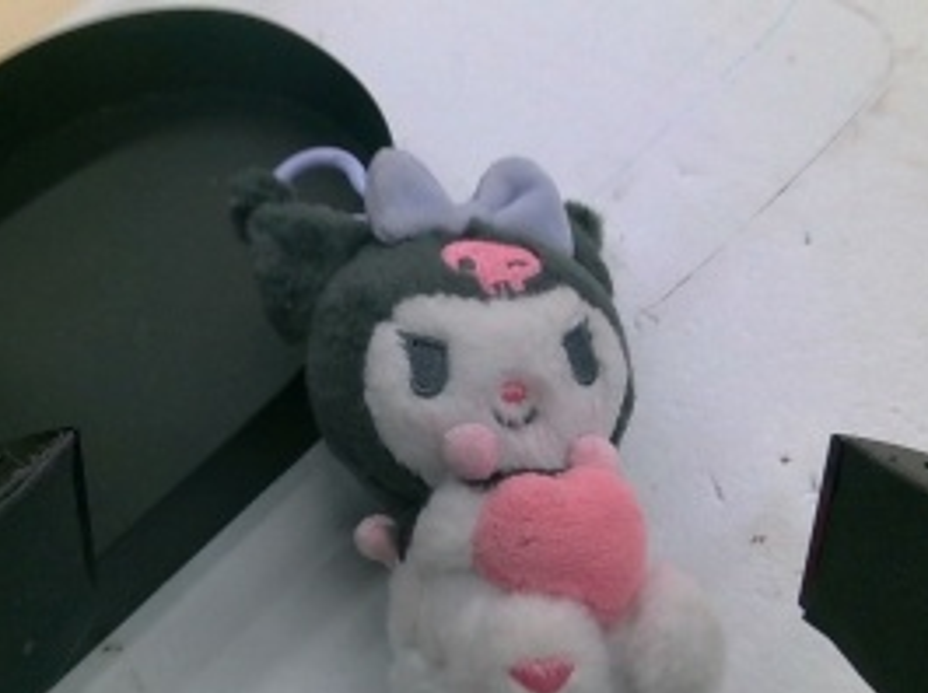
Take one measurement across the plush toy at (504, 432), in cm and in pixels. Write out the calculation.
Physical size ≈ 5.2 cm
Endpoints: (365, 479), (631, 391)
Size in pixels = sqrt((631 - 365)^2 + (479 - 391)^2) = 280 px
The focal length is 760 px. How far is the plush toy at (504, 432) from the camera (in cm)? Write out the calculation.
Distance = focal length * physical size / size in pixels = 760 * 5.2 / 280 = 14.1 cm
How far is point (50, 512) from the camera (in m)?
0.084
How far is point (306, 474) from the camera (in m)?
0.188
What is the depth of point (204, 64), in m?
0.239
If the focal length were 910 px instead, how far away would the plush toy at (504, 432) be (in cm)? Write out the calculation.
Distance = focal length * physical size / size in pixels = 910 * 5.2 / 280 = 16.9 cm
